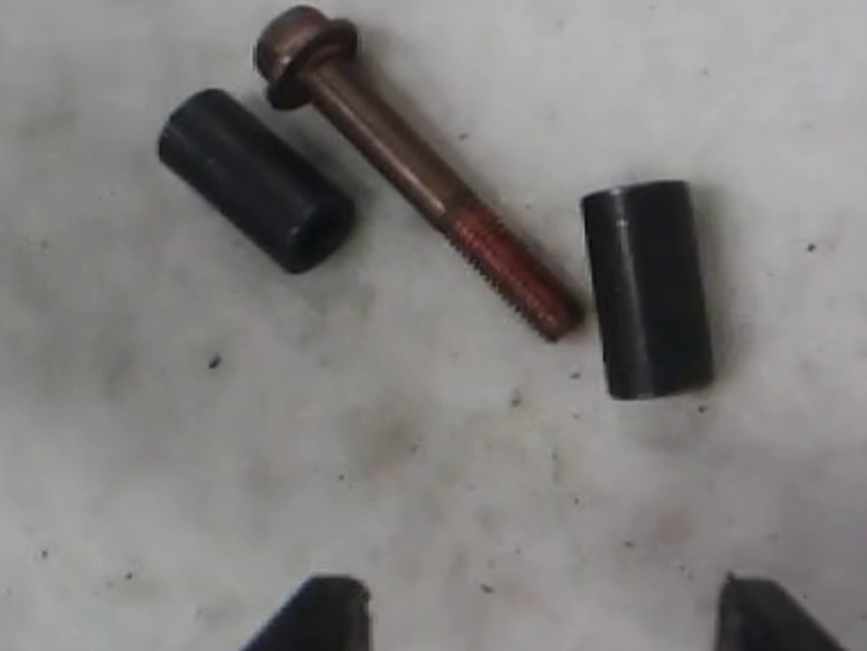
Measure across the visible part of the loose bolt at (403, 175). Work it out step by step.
Actual size ≈ 6.5 cm
Edges: (275, 18), (510, 305)
Apparent size = √((510 - 275)² + (305 - 18)²) = 371 px
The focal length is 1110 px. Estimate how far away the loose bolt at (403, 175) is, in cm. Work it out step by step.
Depth = focal length · actual size / apparent size = 1110 · 6.5 / 371 = 19.4 cm
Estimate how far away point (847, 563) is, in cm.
18.5
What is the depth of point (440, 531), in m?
0.211
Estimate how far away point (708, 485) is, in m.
0.192
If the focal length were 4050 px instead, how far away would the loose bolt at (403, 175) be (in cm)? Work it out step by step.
Depth = focal length · actual size / apparent size = 4050 · 6.5 / 371 = 71.0 cm
